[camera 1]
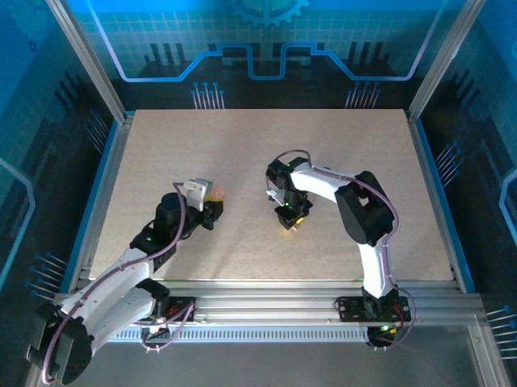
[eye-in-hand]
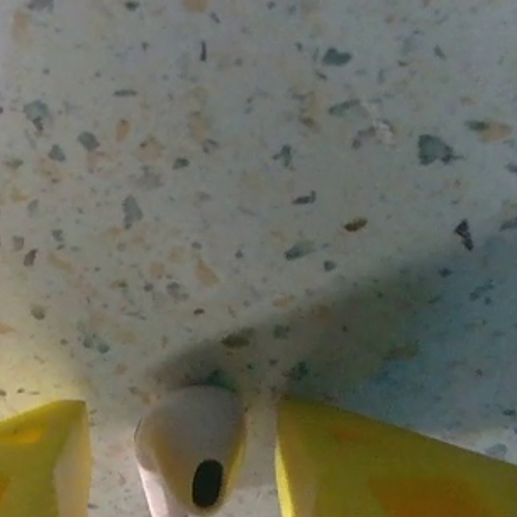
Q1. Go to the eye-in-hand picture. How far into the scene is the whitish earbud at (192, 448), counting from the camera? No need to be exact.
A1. 8cm

